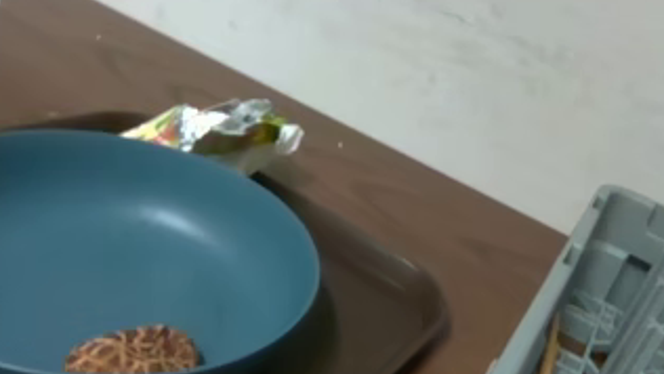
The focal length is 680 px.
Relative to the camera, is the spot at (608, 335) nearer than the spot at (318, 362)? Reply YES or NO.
NO
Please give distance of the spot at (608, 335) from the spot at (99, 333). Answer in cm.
31.2 centimeters
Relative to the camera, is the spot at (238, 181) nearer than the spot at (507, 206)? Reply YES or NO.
YES
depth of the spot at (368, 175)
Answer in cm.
60.0 centimeters
